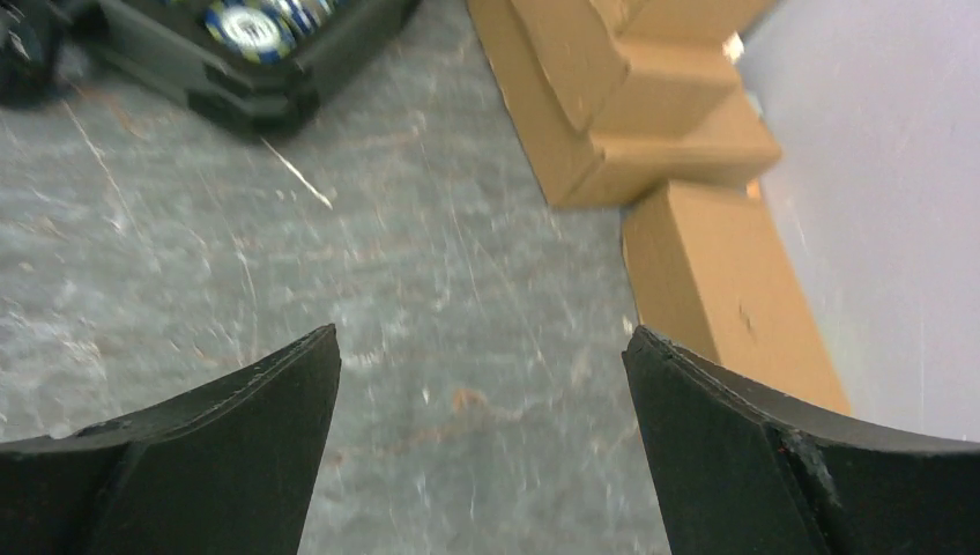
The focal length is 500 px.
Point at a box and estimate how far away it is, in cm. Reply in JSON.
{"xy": [638, 87], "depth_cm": 27.8}
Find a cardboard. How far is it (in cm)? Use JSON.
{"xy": [715, 288], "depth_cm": 29.8}
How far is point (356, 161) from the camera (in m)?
0.310
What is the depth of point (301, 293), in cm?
26.0
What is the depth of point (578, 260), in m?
0.339
